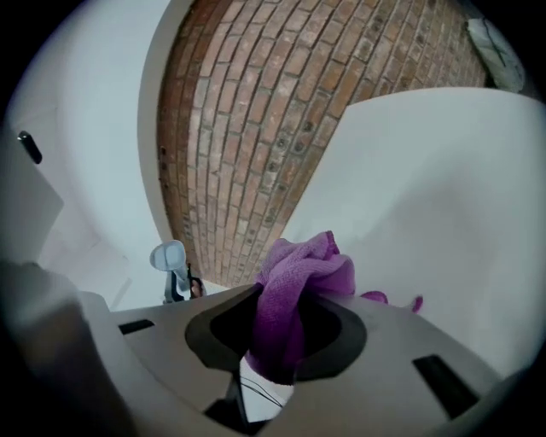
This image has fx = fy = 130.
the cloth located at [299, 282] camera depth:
75 mm
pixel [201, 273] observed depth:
1136 mm
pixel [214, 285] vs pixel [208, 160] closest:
Pixel [208, 160]
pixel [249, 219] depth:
642 mm
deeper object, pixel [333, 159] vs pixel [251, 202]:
Pixel [251, 202]
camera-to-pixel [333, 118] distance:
341 mm
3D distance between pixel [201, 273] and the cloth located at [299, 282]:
1391 mm
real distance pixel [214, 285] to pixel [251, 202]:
1179 mm
